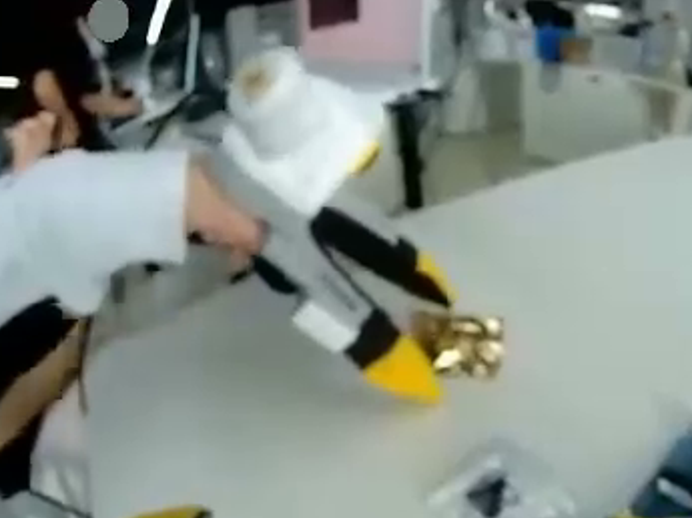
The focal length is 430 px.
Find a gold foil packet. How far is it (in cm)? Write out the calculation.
Pixel: (460, 344)
Opposite edges: (454, 374), (459, 316)
Size in pixels = √((459 − 454)² + (374 − 316)²) = 58 px
True size ≈ 3.9 cm
Depth = focal length × true size ÷ size in pixels = 430 × 3.9 ÷ 58 = 28.9 cm
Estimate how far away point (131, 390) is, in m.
0.285
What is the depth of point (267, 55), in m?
0.155
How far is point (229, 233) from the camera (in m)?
0.208
